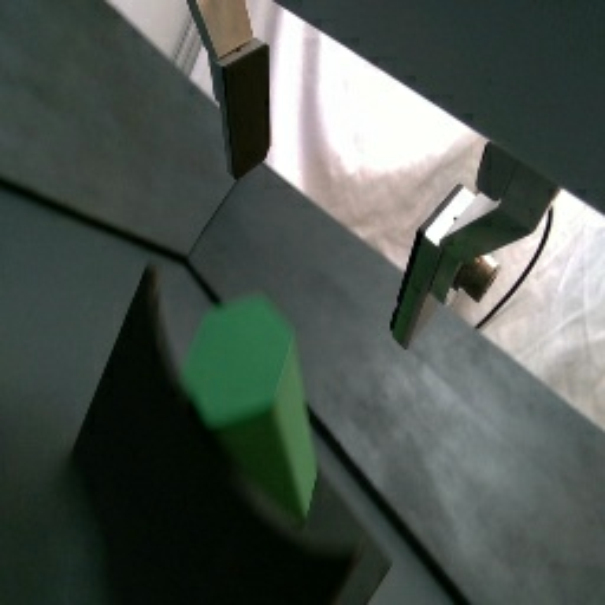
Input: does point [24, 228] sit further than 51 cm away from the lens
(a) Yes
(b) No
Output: (b)
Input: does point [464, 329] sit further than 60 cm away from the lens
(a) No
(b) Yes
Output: (a)
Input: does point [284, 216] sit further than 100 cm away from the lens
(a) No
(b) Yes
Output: (a)
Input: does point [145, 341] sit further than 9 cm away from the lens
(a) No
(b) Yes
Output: (b)
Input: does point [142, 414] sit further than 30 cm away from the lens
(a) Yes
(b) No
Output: (b)
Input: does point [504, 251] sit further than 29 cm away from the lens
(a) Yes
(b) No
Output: (a)
